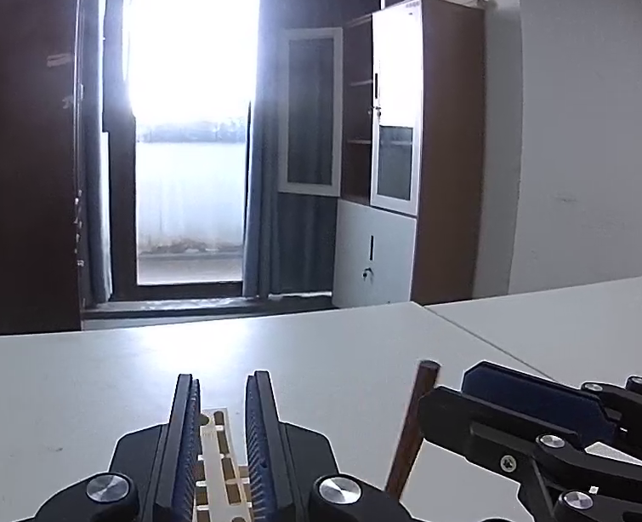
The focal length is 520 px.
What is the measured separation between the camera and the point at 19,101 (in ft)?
5.70

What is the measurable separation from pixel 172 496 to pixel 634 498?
10.8 cm

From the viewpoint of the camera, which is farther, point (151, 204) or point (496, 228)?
point (151, 204)

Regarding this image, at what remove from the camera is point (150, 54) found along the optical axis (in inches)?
111.56

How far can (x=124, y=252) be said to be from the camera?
300.3 centimetres

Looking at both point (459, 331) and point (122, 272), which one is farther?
point (122, 272)

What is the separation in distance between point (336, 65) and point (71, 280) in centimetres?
183.9

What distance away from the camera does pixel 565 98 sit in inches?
85.36

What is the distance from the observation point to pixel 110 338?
0.78 metres

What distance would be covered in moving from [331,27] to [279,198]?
1085 mm

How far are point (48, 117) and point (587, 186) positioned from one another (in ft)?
7.99

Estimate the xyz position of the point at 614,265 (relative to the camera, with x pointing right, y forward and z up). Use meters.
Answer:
(1.587, 2.488, -0.019)

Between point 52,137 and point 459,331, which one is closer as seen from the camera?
point 459,331

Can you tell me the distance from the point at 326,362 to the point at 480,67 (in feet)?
6.50

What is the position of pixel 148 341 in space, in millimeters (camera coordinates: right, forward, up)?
(-269, 784, -127)

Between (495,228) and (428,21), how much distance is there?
0.97m

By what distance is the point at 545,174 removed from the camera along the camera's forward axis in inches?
86.97

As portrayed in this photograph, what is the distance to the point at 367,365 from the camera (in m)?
0.76

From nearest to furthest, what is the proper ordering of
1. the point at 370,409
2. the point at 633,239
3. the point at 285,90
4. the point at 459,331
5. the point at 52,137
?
the point at 370,409 < the point at 459,331 < the point at 52,137 < the point at 633,239 < the point at 285,90

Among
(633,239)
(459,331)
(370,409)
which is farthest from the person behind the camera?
(633,239)

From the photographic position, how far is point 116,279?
301.7 cm

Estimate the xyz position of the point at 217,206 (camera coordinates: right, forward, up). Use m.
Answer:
(-0.640, 3.200, 0.340)

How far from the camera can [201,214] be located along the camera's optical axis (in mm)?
3178
